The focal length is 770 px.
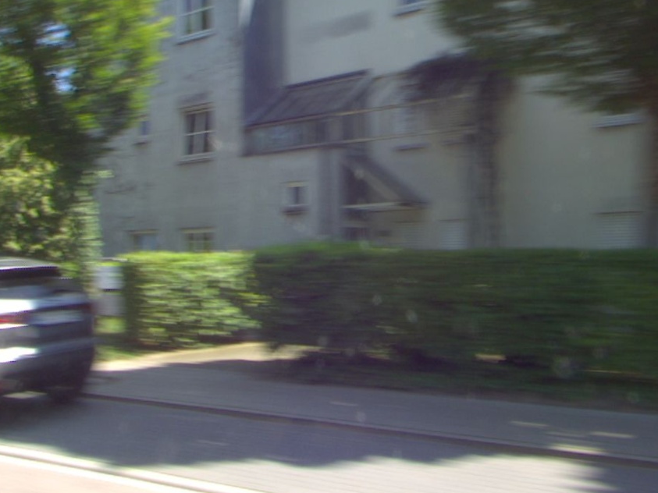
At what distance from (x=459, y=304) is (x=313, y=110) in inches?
334

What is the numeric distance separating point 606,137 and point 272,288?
7.57m

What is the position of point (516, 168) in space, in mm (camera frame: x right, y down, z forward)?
(3604, -1444, 14991)

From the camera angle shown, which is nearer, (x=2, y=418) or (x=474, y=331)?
(x=2, y=418)

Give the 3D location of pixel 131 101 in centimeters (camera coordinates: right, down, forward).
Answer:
(-359, -253, 1386)

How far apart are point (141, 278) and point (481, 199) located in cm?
648

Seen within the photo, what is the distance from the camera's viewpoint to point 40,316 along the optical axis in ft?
23.6

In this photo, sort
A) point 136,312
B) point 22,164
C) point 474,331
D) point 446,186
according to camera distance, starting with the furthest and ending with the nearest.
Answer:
point 22,164 > point 446,186 > point 136,312 > point 474,331

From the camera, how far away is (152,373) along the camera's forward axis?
9950 mm

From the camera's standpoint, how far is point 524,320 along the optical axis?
8.11m

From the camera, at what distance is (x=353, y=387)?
902 centimetres

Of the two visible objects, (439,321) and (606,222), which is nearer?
(439,321)

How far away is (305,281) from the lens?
9253 millimetres

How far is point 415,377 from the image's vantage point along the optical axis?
28.6ft

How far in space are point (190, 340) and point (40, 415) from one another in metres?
4.95

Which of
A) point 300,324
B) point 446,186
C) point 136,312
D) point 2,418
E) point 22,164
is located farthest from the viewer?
point 22,164

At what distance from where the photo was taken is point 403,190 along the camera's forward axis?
1588 centimetres

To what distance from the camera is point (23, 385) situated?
7.14 metres

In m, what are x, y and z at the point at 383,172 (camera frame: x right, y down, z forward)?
(1.17, -1.54, 16.63)

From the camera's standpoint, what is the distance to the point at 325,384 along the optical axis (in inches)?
361

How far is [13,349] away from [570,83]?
6.35 m

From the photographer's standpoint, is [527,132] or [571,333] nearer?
[571,333]

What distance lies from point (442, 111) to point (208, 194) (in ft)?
20.1
